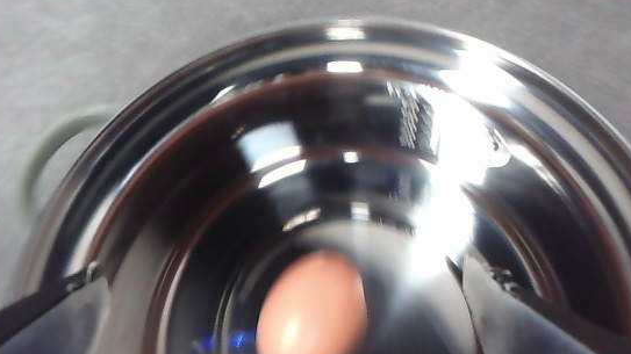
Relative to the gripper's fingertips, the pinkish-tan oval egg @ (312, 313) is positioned 9 mm right, 63 mm down and 72 mm forward.
